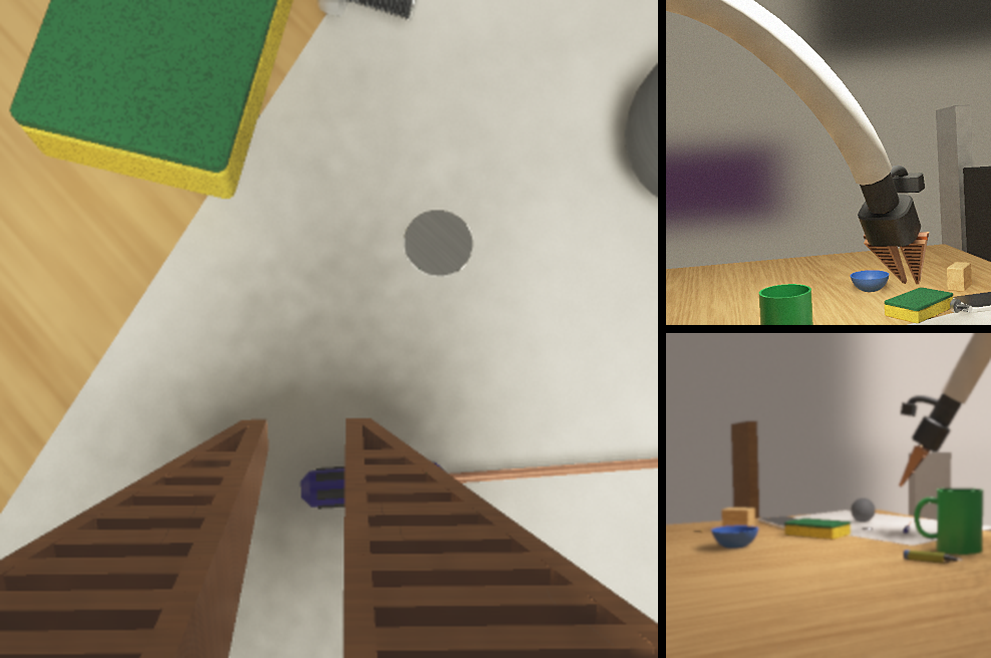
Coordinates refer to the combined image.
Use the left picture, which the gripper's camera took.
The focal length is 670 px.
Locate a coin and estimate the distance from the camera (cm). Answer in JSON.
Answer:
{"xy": [437, 242], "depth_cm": 23.4}

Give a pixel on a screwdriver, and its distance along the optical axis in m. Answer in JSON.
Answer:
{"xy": [329, 478], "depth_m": 0.205}

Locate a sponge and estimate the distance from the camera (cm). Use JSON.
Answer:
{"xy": [166, 21], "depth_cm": 22.8}

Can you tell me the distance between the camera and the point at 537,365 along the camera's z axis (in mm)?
226

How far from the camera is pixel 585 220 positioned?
239 millimetres

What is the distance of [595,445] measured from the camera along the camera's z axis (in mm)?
219

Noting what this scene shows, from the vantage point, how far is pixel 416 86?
9.91 inches

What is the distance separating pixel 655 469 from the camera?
217 mm

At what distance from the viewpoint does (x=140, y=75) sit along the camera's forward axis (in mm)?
223

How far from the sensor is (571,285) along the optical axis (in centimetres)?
23.3
